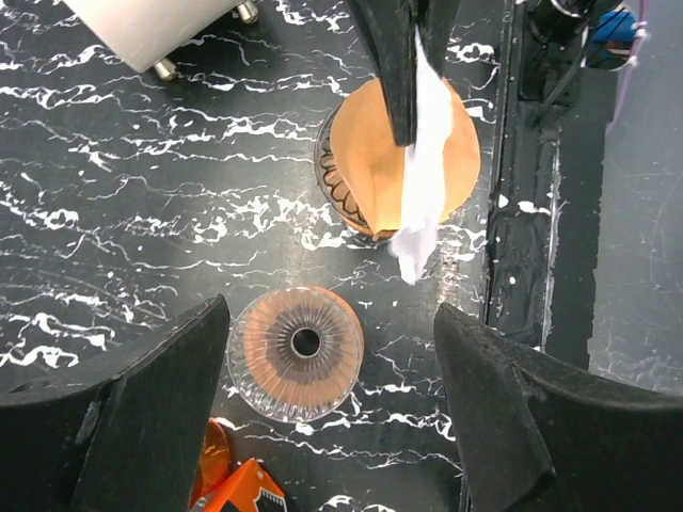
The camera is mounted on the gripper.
| Euclidean distance to the orange-and-black cardboard filter box located at (250, 490) from fingertips | 14.3 inches |
